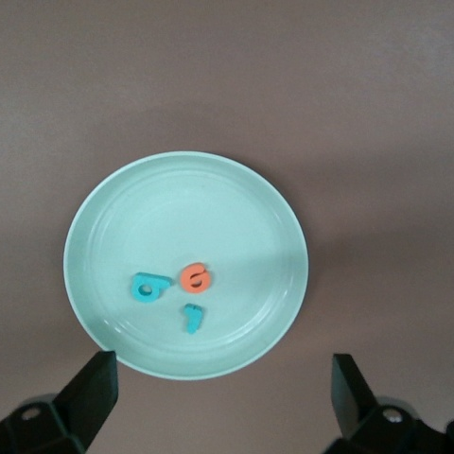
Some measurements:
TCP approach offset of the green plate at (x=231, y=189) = 15 centimeters
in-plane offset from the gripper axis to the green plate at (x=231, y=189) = left by 1 centimeter, then up by 8 centimeters
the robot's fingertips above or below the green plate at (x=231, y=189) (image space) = below
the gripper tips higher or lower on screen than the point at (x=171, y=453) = higher
